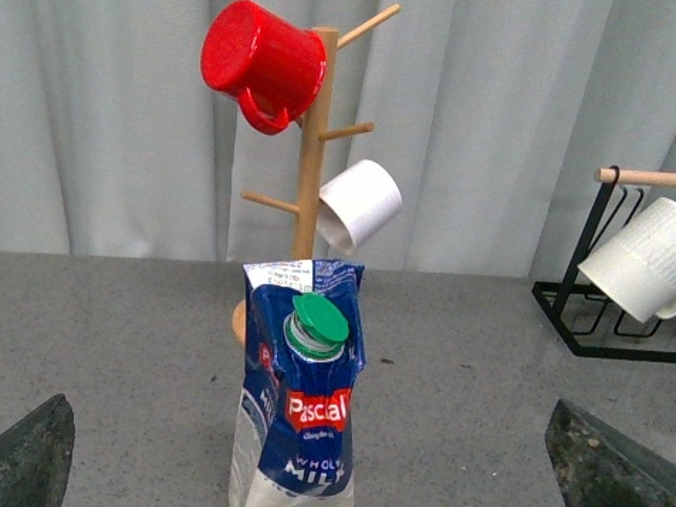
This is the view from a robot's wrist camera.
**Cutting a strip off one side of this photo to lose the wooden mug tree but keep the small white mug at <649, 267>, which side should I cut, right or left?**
left

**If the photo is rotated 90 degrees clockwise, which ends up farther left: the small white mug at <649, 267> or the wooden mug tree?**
the small white mug

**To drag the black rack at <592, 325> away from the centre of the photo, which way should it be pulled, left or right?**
right

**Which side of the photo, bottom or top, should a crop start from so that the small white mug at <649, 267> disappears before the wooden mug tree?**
bottom

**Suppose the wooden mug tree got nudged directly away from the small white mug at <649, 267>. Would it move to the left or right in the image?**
left

